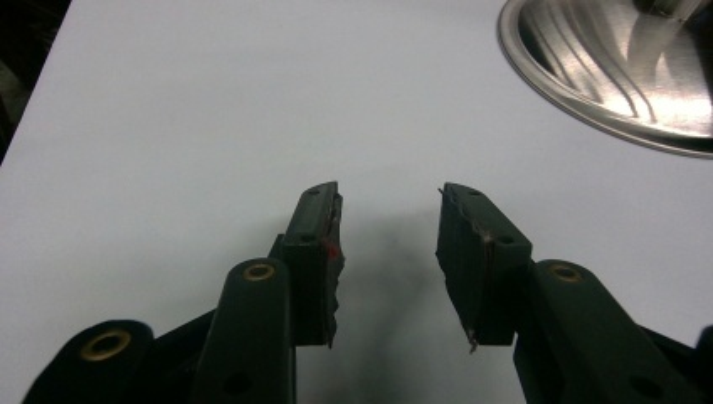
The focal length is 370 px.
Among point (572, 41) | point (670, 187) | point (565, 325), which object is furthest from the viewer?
point (572, 41)

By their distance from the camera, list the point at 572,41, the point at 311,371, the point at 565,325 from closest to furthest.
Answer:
the point at 565,325, the point at 311,371, the point at 572,41

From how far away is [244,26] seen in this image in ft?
0.627

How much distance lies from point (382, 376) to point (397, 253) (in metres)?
0.038

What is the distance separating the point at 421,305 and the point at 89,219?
0.116m

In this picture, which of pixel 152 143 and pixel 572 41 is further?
pixel 572 41

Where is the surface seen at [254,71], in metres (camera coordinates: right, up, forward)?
(-0.048, 0.061, 0.171)

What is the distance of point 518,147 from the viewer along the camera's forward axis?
0.479 feet

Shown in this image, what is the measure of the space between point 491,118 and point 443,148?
0.029 meters

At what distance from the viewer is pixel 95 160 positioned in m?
0.140

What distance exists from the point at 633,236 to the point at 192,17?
22.5 centimetres

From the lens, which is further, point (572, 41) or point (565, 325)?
point (572, 41)

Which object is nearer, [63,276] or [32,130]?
[63,276]

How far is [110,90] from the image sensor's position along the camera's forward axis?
16.3 centimetres

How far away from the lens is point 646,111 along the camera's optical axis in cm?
15.2

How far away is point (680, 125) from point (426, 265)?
4.93 inches

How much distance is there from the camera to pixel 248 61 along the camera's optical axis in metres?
0.175

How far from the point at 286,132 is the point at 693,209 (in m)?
0.154

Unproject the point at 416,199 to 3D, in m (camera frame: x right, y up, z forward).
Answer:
(0.021, 0.001, 0.132)

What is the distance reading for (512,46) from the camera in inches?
6.92

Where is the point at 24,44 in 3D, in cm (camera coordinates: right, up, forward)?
(-90.9, 43.2, 99.4)

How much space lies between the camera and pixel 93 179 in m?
0.136

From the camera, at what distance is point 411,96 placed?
0.162 metres
